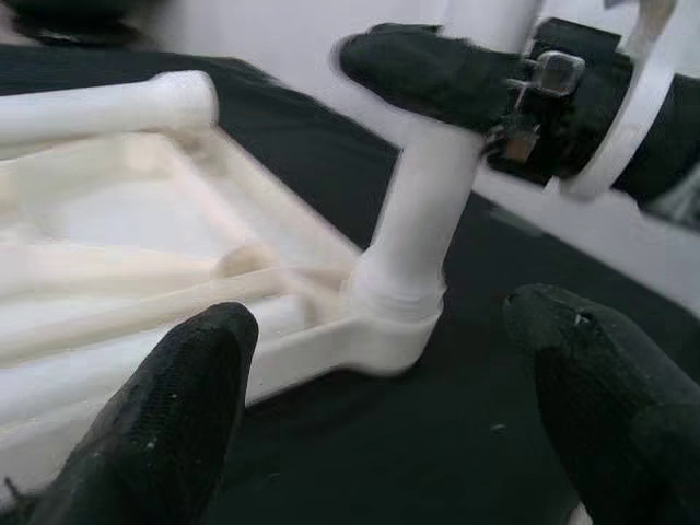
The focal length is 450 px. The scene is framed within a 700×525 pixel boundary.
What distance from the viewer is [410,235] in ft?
0.817

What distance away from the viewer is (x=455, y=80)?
0.550 feet

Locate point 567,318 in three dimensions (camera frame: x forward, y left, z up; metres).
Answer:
(0.078, -0.038, -0.010)

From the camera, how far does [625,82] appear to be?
0.514ft

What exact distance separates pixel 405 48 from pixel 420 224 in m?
0.101

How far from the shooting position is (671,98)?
15.6 centimetres

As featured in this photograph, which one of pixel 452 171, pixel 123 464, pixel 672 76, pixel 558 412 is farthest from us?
pixel 452 171

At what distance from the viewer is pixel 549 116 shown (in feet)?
0.541

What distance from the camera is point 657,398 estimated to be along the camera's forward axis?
6.0 cm

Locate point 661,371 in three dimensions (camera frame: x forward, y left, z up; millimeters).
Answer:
(63, -44, -16)

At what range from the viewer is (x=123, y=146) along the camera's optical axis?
374mm

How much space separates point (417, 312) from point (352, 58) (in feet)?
0.488

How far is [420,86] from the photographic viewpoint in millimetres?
170

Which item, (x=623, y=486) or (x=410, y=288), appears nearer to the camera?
(x=623, y=486)

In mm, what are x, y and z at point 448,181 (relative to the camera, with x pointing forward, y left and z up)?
(231, -50, 42)

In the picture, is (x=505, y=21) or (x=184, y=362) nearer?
(x=184, y=362)

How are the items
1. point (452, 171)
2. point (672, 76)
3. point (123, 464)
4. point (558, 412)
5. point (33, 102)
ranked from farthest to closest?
point (33, 102), point (452, 171), point (672, 76), point (558, 412), point (123, 464)

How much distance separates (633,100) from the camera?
0.150 m

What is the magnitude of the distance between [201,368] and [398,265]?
0.191 m

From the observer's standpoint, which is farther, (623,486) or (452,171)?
(452,171)

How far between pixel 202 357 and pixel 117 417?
1.5cm

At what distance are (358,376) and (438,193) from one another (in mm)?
123

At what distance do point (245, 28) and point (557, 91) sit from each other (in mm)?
806
